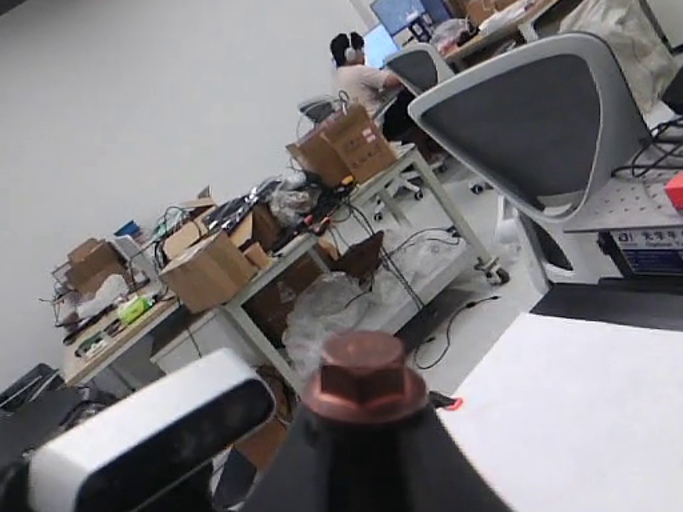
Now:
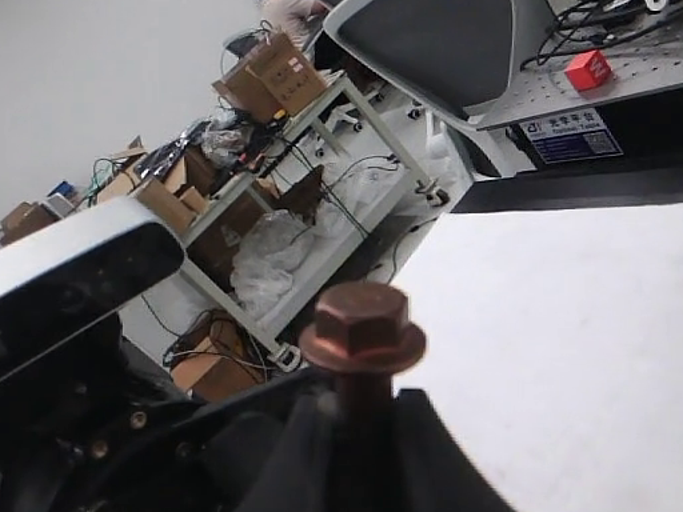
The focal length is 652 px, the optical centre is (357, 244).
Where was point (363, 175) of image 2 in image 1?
[423, 246]
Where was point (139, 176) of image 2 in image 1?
[207, 227]
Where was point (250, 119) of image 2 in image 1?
[318, 182]
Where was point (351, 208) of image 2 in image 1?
[409, 278]
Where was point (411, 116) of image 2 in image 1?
[474, 191]
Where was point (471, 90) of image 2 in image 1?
[549, 182]
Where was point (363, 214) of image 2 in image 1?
[420, 285]
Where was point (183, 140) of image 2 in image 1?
[252, 197]
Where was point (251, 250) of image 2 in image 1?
[305, 309]
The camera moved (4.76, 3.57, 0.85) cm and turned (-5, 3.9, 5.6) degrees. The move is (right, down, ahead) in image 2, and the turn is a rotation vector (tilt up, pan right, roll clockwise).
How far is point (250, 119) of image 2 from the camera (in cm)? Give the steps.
In image 1: (318, 182)
Lens distortion: small
With the camera's turn undone = (318, 182) rotated by (5, -3.9, -5.6) degrees = (264, 130)
Shift in x = 264 − 250 = 14 px
Pixels from centre = 264 − 357 = -93 px
Depth = (focal length × move right − pixels from centre × move ahead) / shift = (652 × 4.76 − (-93) × 0.85) / 14 = (3103.52 − (-79.05)) / 14 = 3182.57 / 14 = 227.3 cm
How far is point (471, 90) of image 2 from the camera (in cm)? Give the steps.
In image 1: (549, 182)
Lens distortion: small
With the camera's turn undone = (549, 182) rotated by (5, -3.9, -5.6) degrees = (494, 109)
Shift in x = 494 − 471 = 23 px
Pixels from centre = 494 − 357 = 137 px
Depth = (focal length × move right − pixels from centre × move ahead) / shift = (652 × 4.76 − 137 × 0.85) / 23 = (3103.52 − 116.45) / 23 = 2987.07 / 23 = 129.9 cm
